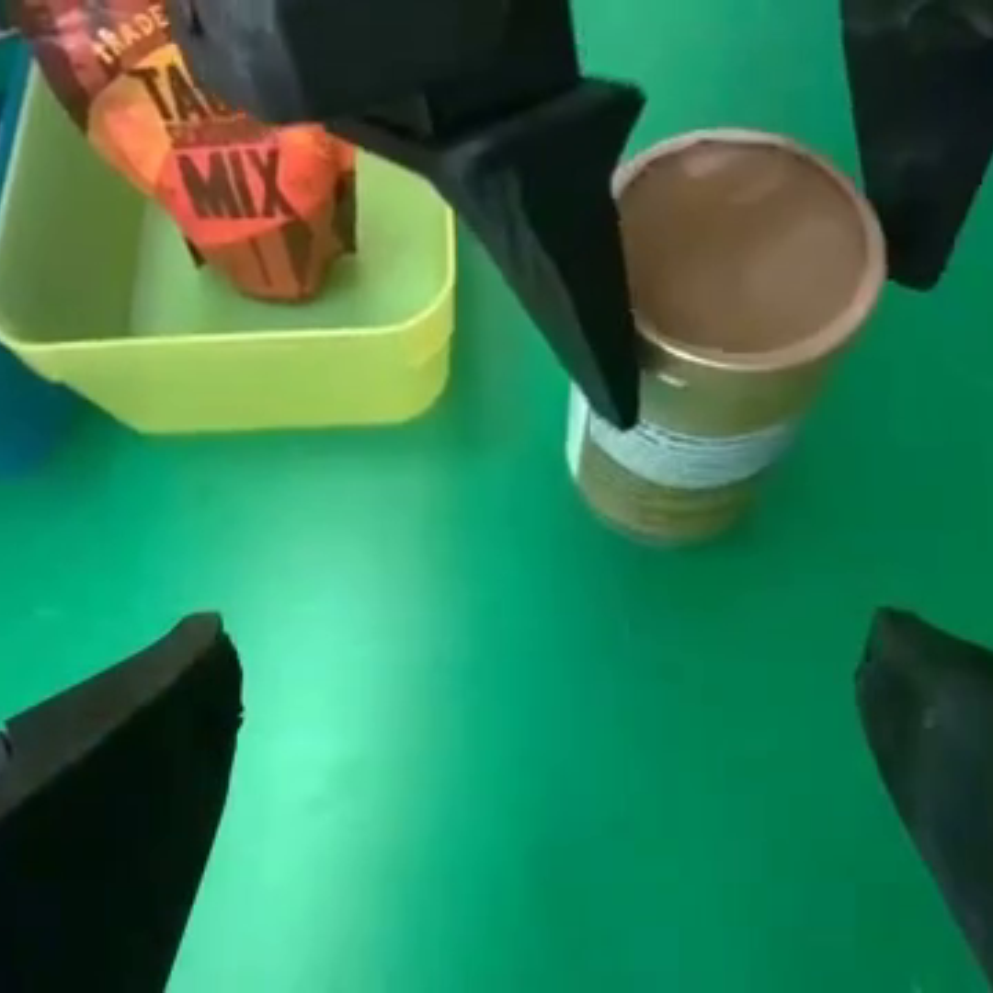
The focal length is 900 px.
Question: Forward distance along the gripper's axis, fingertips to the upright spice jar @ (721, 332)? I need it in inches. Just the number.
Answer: 3.1

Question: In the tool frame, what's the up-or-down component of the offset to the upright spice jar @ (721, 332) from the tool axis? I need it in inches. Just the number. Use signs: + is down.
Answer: -1.1

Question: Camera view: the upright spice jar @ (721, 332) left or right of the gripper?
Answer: right

